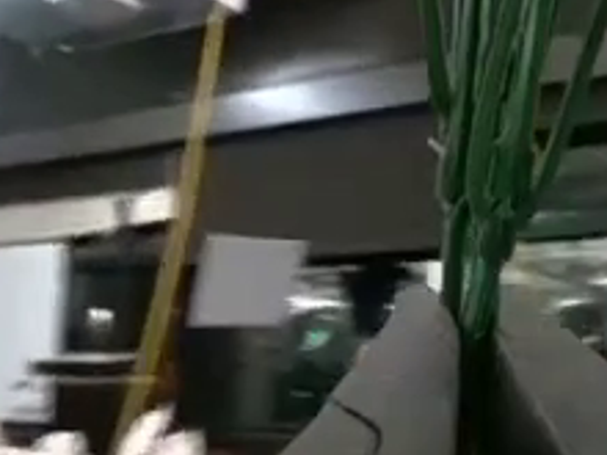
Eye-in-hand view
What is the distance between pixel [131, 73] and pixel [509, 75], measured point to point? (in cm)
450.0 cm.
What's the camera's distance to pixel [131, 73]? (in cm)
444.0 cm.
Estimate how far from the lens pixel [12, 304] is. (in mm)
4290 mm.
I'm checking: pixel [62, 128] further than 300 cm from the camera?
Yes.
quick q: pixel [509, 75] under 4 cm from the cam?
No.
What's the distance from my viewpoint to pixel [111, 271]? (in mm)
4126 mm.
